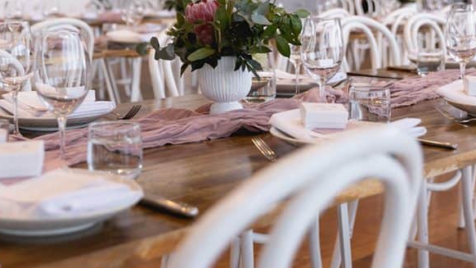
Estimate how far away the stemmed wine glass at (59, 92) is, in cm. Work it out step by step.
Edges: (62, 29), (62, 158)
Actual span parallel to the image plane ≈ 22.8 cm
Span in the image = 158 − 29 = 129 px
Focal length ≈ 840 px
Distance = focal length × actual span / span in the image = 840 × 22.8 / 129 = 148.5 cm
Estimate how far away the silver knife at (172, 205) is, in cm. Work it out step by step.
Edges: (140, 199), (198, 214)
Actual span parallel to the image plane ≈ 9.0 cm
Span in the image = √((198 − 140)² + (214 − 199)²) = 60 px
Distance = focal length × actual span / span in the image = 840 × 9.0 / 60 = 126.0 cm
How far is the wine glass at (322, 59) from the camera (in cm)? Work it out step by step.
Edges: (322, 16), (322, 101)
Actual span parallel to the image plane ≈ 20.0 cm
Span in the image = 101 − 16 = 85 px
Distance = focal length × actual span / span in the image = 840 × 20.0 / 85 = 197.6 cm
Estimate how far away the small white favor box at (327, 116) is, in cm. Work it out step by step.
Edges: (300, 115), (348, 115)
Actual span parallel to the image plane ≈ 9.6 cm
Span in the image = 348 − 300 = 48 px
Distance = focal length × actual span / span in the image = 840 × 9.6 / 48 = 168.0 cm
